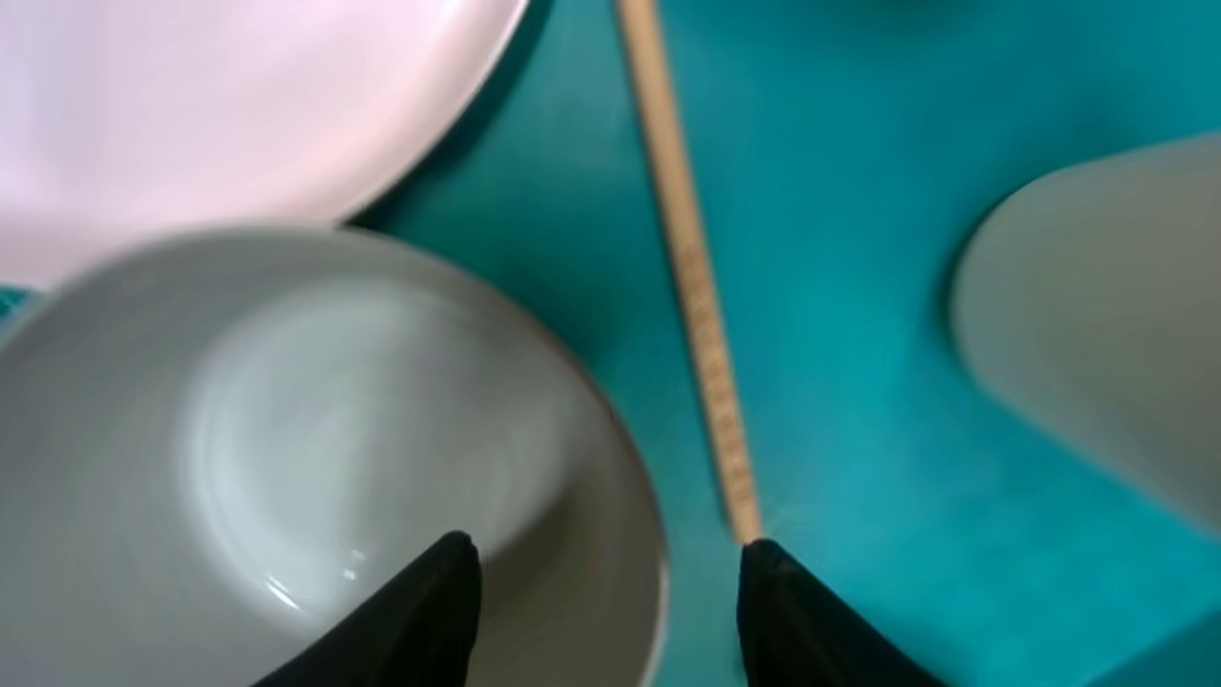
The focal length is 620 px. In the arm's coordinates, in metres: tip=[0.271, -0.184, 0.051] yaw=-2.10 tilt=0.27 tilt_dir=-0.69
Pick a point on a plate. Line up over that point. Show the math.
Plate: pixel (218, 111)
Spot straight below the gripper: (599, 461)
Gap right in the image ≈ -0.079 m
Gap up in the image ≈ 0.074 m
Image right, in the arm's axes = (cos(yaw), sin(yaw)) = (cos(-2.10), sin(-2.10)) = (-0.505, -0.863)
Image up, in the arm's axes = (-sin(yaw), cos(yaw)) = (0.863, -0.505)
Move = gap right * image right + gap up * image up = -0.079 * (-0.505, -0.863) + 0.074 * (0.863, -0.505) = (0.104, 0.031) m
Target = tip + move = (0.271, -0.184) + (0.104, 0.031) = (0.375, -0.153) m
Length of the move = sqrt(0.104^2 + 0.031^2) = 0.109 m
Lined up already (within 0.02 m)? 0.109 >= 0.02, so no
